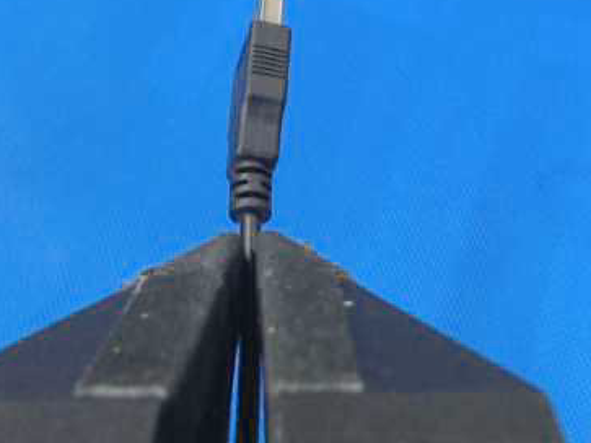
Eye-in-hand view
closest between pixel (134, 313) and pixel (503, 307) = Pixel (134, 313).
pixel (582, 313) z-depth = 27.3 cm.
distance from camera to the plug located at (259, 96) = 16.7 cm.
